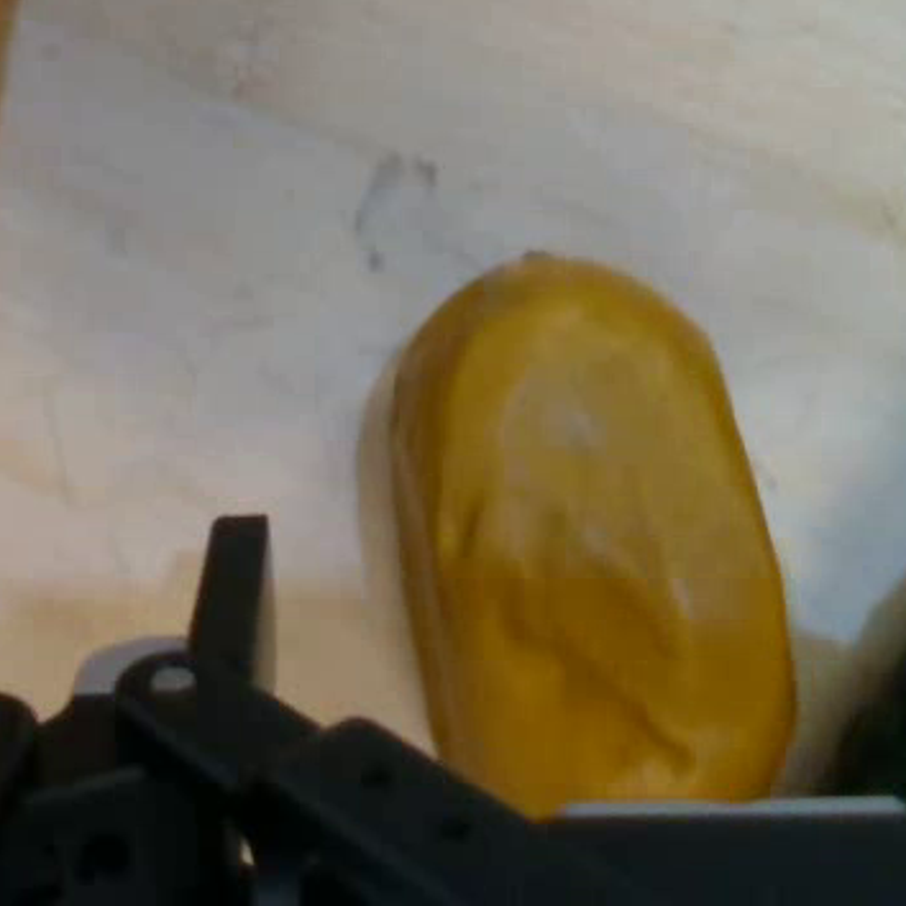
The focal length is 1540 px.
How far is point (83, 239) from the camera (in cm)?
27.9
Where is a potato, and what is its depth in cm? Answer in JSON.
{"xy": [589, 525], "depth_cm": 20.7}
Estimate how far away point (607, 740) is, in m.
0.20
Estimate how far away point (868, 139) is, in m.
0.27
